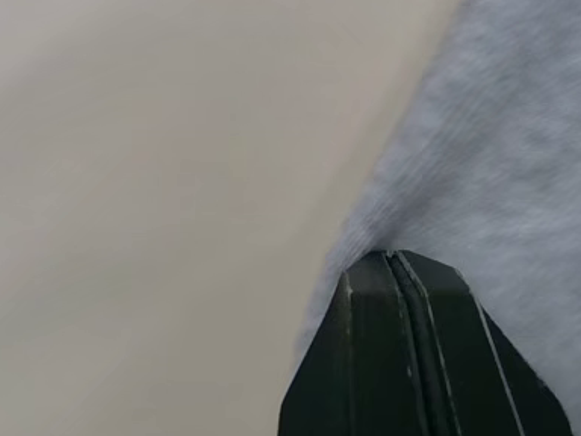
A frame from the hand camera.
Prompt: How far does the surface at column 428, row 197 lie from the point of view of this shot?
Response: 8.8 cm.

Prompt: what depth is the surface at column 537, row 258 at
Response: 8.6 cm.

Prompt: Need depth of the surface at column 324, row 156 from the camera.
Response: 9.3 cm.

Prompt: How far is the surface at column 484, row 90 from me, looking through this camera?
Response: 8.6 cm.

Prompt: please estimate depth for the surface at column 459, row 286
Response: 7.5 cm.

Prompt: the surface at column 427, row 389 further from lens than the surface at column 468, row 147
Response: Nope.

